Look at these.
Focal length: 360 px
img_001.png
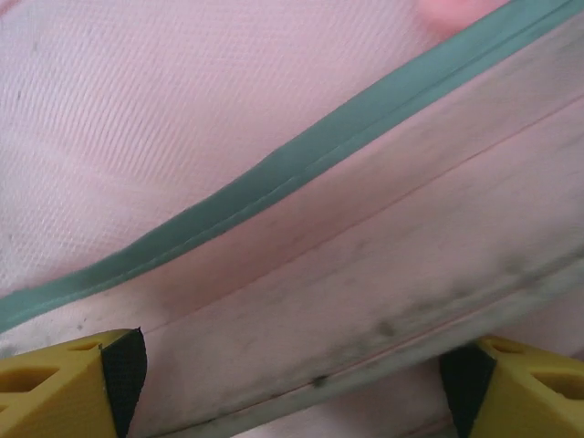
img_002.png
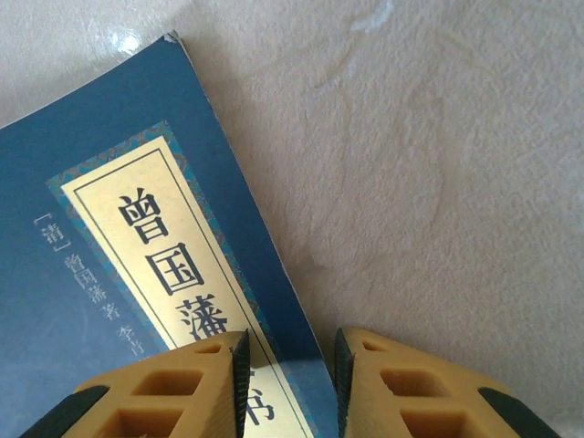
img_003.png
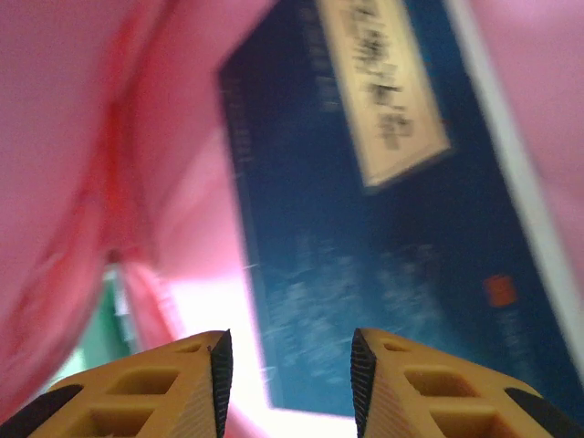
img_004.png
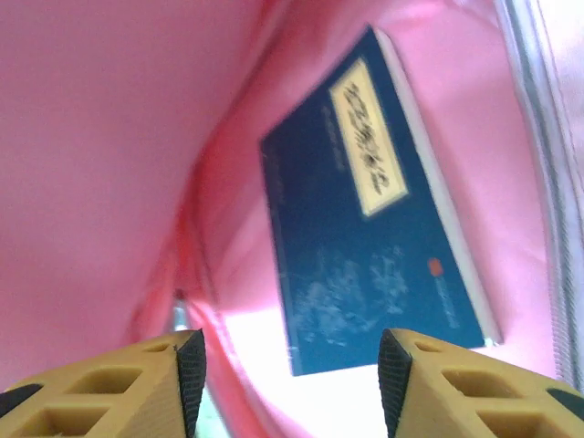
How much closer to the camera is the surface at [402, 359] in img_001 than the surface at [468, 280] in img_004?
2.8 in.
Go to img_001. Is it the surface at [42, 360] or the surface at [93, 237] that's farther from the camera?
The surface at [93, 237].
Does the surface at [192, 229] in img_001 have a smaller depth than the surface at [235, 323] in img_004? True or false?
True.
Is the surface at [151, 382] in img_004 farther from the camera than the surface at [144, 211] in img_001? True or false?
False.
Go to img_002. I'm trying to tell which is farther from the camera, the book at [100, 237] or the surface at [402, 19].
The book at [100, 237].
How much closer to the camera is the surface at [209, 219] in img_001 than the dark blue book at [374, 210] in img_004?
3.4 in.
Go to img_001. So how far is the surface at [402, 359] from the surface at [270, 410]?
1.4 in.
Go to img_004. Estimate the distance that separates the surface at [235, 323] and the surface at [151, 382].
9.4 in.
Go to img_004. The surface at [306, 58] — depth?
10.5 in.
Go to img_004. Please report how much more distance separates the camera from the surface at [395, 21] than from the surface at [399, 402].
5.0 in.
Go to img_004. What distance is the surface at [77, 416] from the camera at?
2.3 in.
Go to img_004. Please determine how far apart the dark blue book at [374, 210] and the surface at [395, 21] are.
4.4 in.
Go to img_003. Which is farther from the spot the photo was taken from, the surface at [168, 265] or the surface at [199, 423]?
The surface at [168, 265].
